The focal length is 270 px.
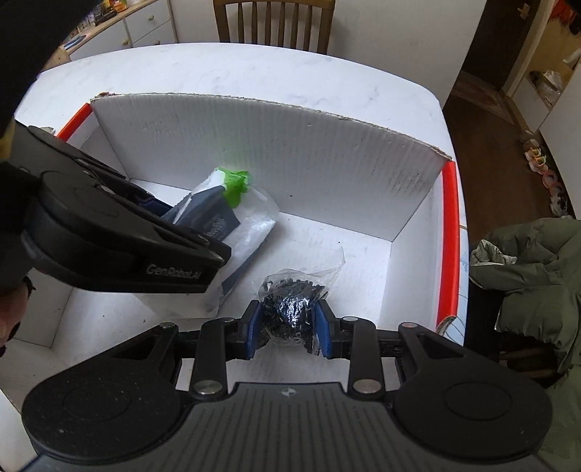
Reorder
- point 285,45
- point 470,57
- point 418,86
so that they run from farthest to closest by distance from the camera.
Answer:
1. point 470,57
2. point 285,45
3. point 418,86

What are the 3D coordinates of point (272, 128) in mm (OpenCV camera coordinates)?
(-10, -71, 160)

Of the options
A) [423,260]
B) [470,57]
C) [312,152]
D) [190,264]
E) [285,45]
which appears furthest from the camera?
[470,57]

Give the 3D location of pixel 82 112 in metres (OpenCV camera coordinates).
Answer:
(-0.171, -0.108, 0.159)

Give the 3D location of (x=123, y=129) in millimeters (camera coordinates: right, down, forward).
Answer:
(-140, -96, 187)

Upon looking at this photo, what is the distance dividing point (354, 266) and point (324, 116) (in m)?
0.122

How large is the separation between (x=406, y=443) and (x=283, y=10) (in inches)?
44.57

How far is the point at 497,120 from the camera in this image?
1563mm

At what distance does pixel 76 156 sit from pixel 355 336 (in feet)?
0.528

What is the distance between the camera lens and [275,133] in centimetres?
16.3

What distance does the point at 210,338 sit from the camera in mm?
81

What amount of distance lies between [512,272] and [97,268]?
636 mm

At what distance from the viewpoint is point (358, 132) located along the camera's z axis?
14.3 cm

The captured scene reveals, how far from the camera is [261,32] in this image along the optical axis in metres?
0.832

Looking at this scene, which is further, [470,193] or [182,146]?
[470,193]

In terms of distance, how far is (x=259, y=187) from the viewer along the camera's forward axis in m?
0.213

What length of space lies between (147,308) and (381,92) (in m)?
0.393

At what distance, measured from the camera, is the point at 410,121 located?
1.005ft

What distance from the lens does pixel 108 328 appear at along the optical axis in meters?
0.185

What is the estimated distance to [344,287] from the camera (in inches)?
8.18

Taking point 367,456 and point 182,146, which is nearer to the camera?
point 367,456

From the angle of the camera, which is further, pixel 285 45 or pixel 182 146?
pixel 285 45

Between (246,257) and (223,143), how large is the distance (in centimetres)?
8.5
